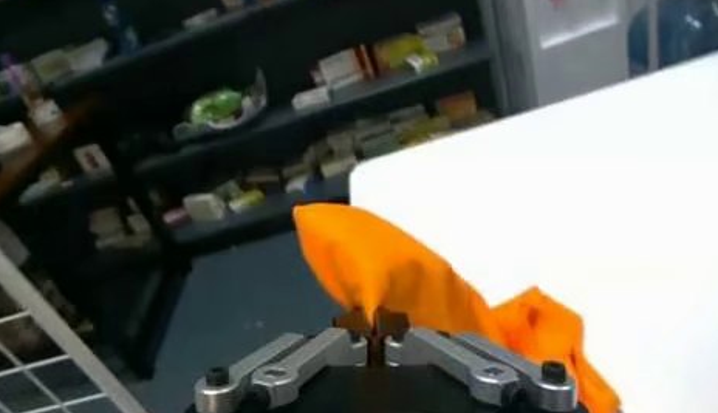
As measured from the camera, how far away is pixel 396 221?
21.58 inches

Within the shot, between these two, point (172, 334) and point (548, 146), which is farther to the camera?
point (172, 334)

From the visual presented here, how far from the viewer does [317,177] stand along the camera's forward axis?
6.743 ft

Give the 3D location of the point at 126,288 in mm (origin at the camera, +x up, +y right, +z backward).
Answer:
(-337, -961, -2066)

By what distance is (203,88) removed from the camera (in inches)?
77.22

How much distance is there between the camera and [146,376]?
1704mm

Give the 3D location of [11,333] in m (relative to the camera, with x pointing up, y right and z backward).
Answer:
(-0.469, -1.288, -1.837)

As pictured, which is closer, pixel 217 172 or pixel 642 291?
pixel 642 291

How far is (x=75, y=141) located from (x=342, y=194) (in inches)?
42.67

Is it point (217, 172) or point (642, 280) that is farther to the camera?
point (217, 172)

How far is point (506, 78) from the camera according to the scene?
1.862 m

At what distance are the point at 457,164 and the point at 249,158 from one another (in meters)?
1.593

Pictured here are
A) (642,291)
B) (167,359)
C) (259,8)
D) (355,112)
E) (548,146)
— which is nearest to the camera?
(642,291)

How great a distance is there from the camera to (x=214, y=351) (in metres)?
1.736

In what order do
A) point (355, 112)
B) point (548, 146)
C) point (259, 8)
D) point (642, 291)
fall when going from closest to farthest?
1. point (642, 291)
2. point (548, 146)
3. point (259, 8)
4. point (355, 112)

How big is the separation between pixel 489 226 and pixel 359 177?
20.4 centimetres

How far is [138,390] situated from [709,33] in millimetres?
2203

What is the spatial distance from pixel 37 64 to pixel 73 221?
736 mm

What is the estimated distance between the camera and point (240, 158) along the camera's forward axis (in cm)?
207.5

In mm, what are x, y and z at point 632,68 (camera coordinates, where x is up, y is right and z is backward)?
(488, 967, -1810)

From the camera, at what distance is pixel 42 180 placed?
2.035 meters

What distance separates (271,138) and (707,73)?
64.34 inches

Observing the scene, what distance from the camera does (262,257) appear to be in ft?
6.836
